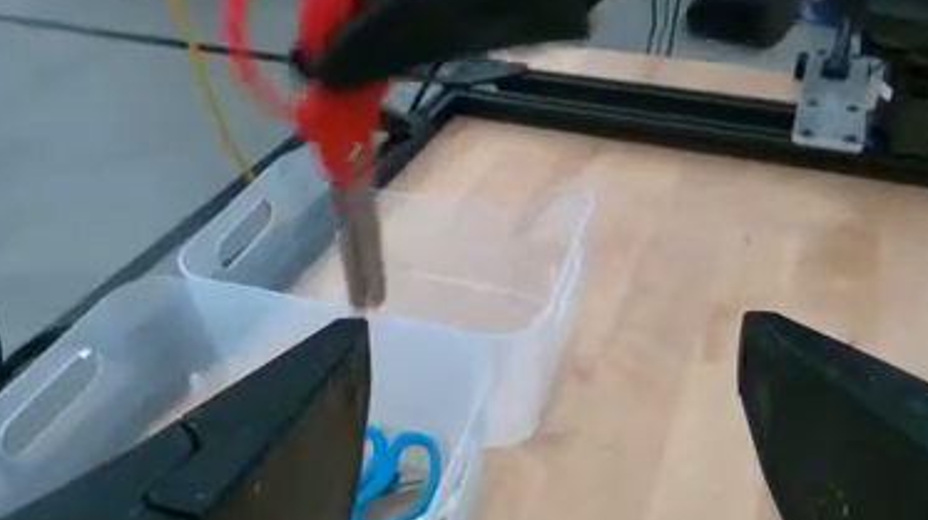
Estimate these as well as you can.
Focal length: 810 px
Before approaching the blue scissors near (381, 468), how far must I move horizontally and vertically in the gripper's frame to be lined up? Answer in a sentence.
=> Move 2.1 inches to the left and 7.4 inches down.
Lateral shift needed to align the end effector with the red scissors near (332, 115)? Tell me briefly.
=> 1.9 inches to the left, roughly.
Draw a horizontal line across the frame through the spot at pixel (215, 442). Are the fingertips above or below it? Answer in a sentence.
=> In the frame, the fingertips are above the spot at pixel (215, 442).
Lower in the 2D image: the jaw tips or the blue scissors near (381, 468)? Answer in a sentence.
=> The blue scissors near (381, 468) is lower in the 2D image.
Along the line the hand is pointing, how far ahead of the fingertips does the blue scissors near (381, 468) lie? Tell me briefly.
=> 8.3 inches along the approach axis.
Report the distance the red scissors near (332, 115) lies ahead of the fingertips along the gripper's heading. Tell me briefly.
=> The red scissors near (332, 115): 4.7 inches.
